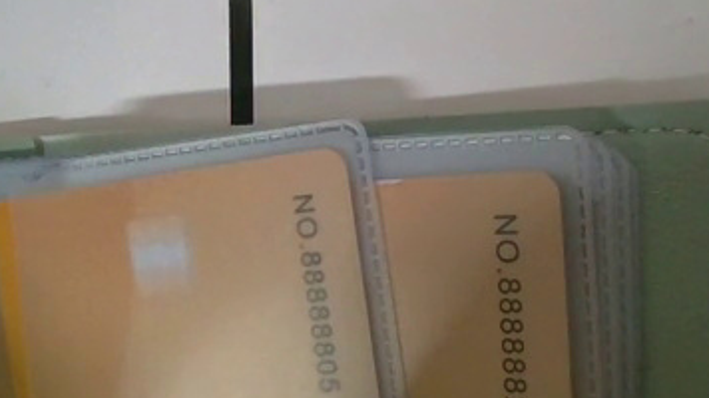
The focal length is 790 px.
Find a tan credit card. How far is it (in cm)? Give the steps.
Pixel: (472, 237)
Endpoints: (401, 342), (568, 330)
Span in the image = √((568 − 401)² + (342 − 330)²) = 167 px
Real span ≈ 1.9 cm
Depth = focal length × real span / span in the image = 790 × 1.9 / 167 = 9.0 cm
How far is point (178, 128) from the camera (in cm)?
11.7
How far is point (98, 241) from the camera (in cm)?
10.6
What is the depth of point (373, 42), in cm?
10.3
